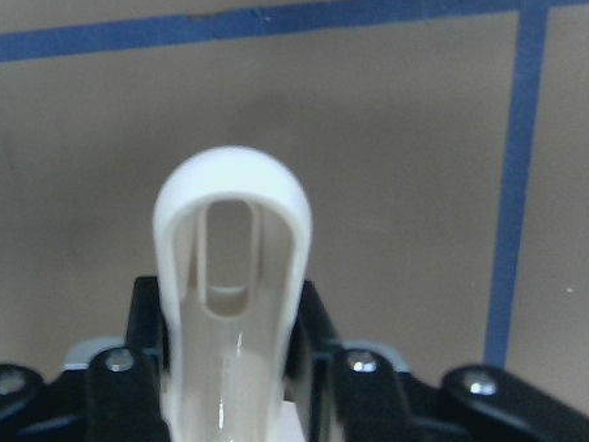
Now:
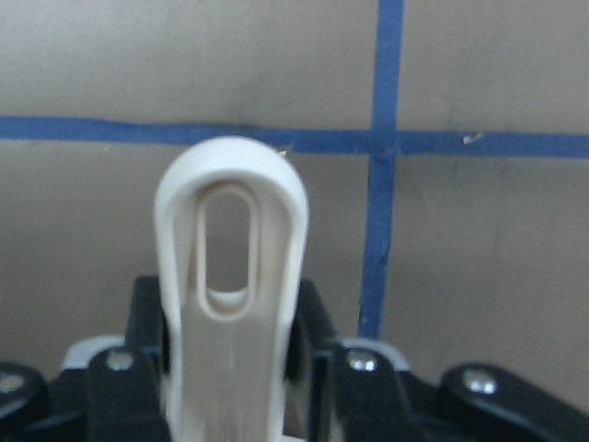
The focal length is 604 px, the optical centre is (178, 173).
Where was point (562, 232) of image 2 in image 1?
[73, 137]
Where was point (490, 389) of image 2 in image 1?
on the gripper
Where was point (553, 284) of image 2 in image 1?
[81, 193]
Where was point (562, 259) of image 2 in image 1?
[82, 166]
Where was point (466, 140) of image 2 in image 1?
out of view
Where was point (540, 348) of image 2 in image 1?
[88, 260]
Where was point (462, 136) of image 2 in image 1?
out of view
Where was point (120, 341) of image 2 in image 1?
on the gripper
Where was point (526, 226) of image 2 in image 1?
[34, 137]
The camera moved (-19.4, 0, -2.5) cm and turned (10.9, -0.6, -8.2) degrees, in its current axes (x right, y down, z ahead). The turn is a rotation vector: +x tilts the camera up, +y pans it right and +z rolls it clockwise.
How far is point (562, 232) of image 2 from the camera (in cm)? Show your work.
In image 1: (73, 137)
Lens distortion: small
Corrected for the turn = (73, 137) rotated by (-10.9, 0.6, 8.2) degrees = (77, 238)
Parallax in x = 77 - 562 = -485 px
Pixels from centre = 77 - 178 = -101 px
Depth = (focal length · move right - pixels from centre · move ahead) / parallax = (604 · (-19.4) - (-101) · (-2.5)) / (-485) = (-11717.6 - 252.5) / (-485) = -11970.1 / (-485) = 24.7 cm
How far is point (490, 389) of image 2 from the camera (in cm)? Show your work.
In image 1: it moves with the camera, so can't triangulate
Estimated depth ≈ 10.0 cm
